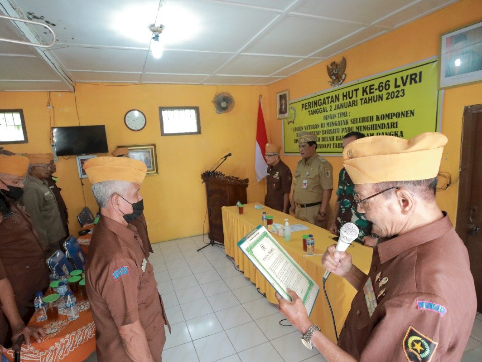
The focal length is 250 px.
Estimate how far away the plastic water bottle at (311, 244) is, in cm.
222.7
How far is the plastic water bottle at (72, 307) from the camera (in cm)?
169.9
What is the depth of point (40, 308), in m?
1.682
